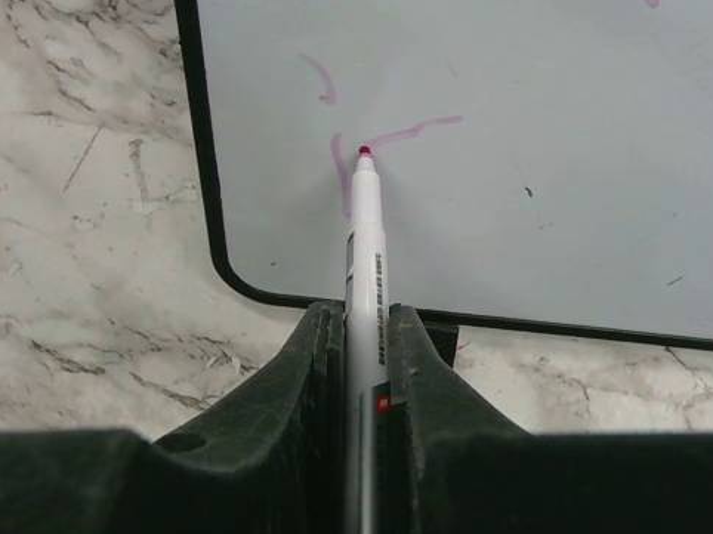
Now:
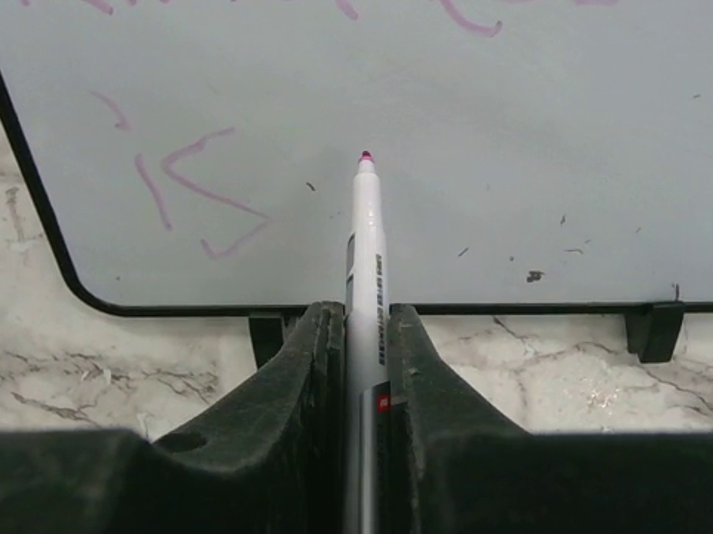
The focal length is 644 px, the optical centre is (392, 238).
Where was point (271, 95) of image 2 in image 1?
[518, 85]
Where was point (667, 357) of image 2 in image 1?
out of view
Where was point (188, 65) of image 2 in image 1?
[430, 39]
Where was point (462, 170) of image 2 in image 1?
[710, 194]
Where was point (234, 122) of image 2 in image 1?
[464, 110]
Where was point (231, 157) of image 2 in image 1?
[447, 150]
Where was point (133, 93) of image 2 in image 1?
[353, 64]
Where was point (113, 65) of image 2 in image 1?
[338, 28]
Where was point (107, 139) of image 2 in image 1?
[305, 113]
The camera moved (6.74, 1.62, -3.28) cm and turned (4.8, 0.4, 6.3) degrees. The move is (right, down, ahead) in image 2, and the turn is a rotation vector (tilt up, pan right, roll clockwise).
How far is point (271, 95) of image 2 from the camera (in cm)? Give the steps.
Same point in image 1: (518, 85)
Lens distortion: small
Without the rotation = (518, 85) rotated by (-4.8, -0.4, -6.3) degrees = (497, 129)
Disparity in x = 497 − 271 = 226 px
Pixels from centre = 497 − 392 = 105 px
Depth = (focal length × move right − pixels from centre × move ahead) / disparity = (644 × 6.74 − 105 × (-3.28)) / 226 = (4340.56 − (-344.4)) / 226 = 4684.96 / 226 = 20.7 cm
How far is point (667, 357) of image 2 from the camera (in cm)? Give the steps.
Same point in image 1: out of view, so can't triangulate
Depth ≈ 26.6 cm
